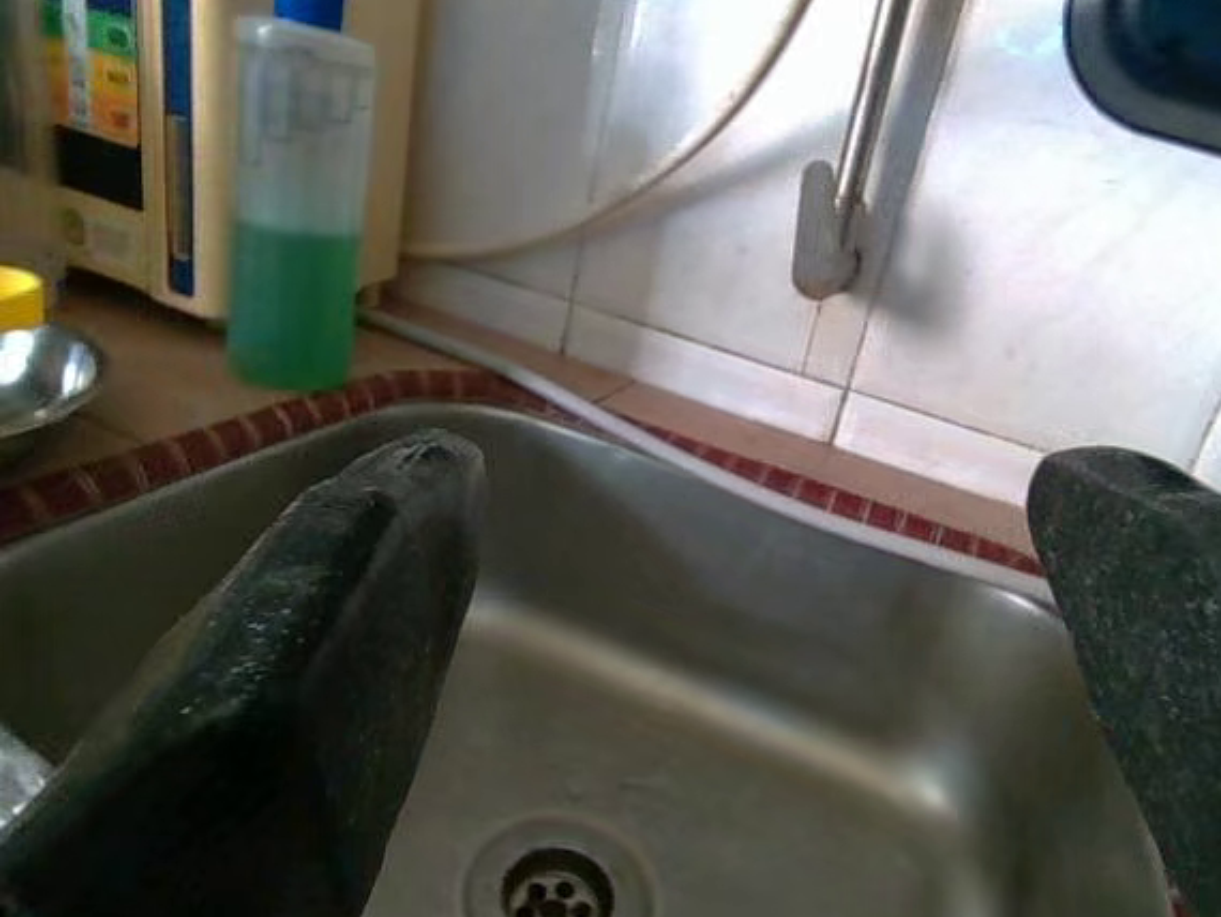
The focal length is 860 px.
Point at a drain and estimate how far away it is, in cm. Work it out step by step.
Position in the image: (553, 875)
Edges: (468, 878), (645, 878)
Span in pixels = 645 - 468 = 177 px
Physical span ~ 7.9 cm
Distance from the camera = focal length * physical span / span in pixels = 860 * 7.9 / 177 = 38.4 cm
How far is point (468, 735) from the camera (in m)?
0.447
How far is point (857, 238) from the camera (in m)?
0.465
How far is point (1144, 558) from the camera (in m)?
0.078
